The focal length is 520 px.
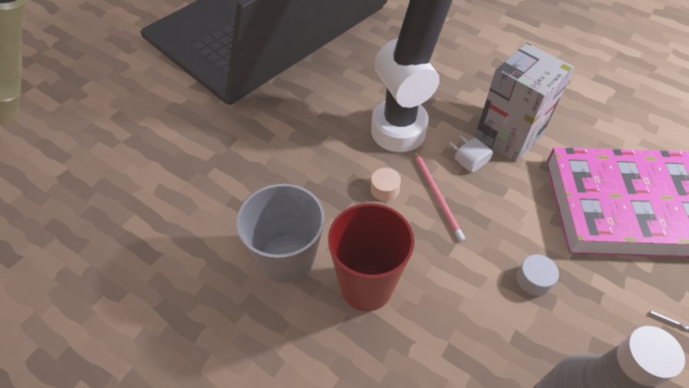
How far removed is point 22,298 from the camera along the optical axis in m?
0.562

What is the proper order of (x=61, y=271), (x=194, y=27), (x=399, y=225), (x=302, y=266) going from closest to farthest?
(x=399, y=225)
(x=302, y=266)
(x=61, y=271)
(x=194, y=27)

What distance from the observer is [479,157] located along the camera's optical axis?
65.0cm

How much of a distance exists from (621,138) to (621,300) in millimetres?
248

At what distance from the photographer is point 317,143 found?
2.282ft

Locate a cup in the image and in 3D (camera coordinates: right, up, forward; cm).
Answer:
[370,252], at (2.8, -6.5, 56.8)

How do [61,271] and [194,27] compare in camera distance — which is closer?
[61,271]

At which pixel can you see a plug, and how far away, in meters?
[472,154], 0.653 meters

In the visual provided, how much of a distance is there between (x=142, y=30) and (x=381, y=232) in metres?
0.541

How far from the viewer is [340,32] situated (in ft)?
2.699

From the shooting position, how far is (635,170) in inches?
24.96

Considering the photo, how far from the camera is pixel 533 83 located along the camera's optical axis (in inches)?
23.40

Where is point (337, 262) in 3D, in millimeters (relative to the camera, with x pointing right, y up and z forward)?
(-7, -62, 474)

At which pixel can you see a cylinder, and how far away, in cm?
(537, 275), 55.7 cm

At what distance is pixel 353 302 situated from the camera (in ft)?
1.774

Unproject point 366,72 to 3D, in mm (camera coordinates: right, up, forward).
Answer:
(33, 182, 779)

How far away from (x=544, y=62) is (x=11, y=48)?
0.542 m

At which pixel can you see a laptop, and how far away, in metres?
(254, 40), 0.626 metres

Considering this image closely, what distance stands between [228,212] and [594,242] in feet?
1.398

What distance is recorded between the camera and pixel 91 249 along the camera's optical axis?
23.56 inches

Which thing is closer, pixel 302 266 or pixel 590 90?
pixel 302 266
